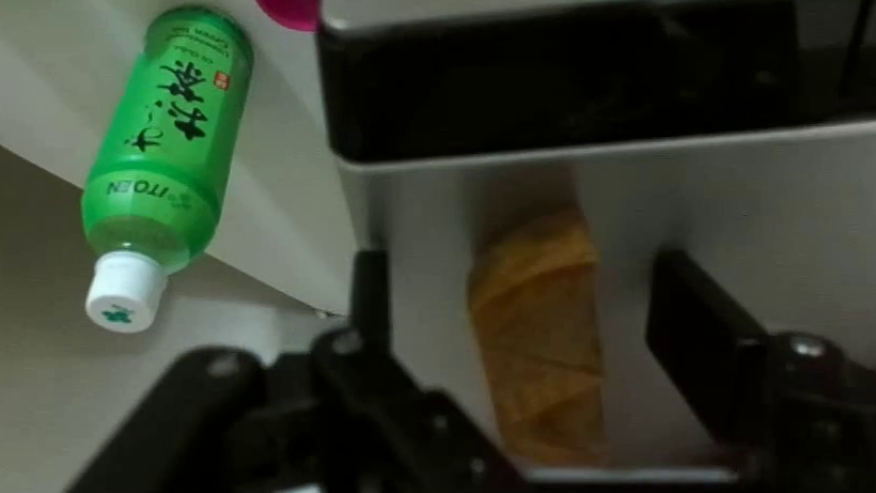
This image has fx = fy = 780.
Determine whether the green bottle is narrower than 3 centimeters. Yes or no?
no

